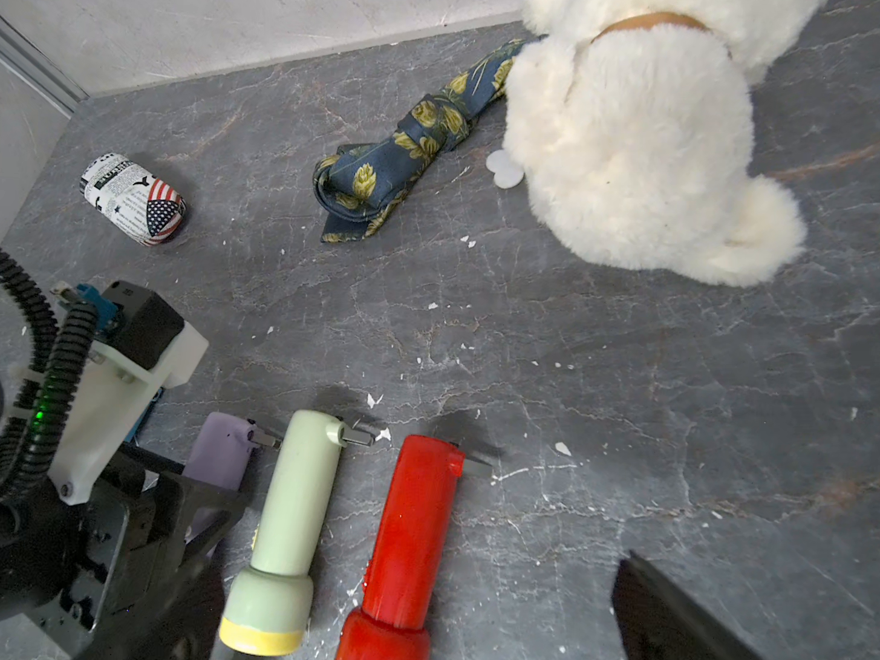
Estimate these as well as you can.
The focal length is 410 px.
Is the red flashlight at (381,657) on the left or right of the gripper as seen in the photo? left
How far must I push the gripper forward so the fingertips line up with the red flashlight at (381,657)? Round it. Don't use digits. five centimetres
